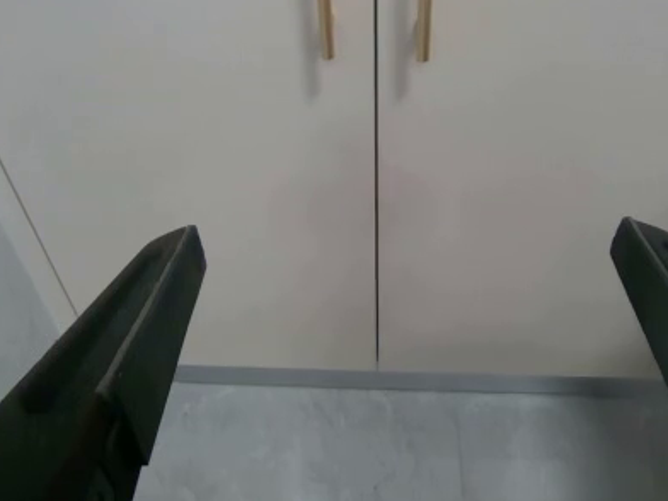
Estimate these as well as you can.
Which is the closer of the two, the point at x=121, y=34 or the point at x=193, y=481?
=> the point at x=121, y=34
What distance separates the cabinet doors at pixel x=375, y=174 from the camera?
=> 58.9 cm
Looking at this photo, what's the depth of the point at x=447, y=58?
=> 50.0 cm
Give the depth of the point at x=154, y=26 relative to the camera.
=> 51.3 cm
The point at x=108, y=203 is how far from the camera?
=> 65.0 cm
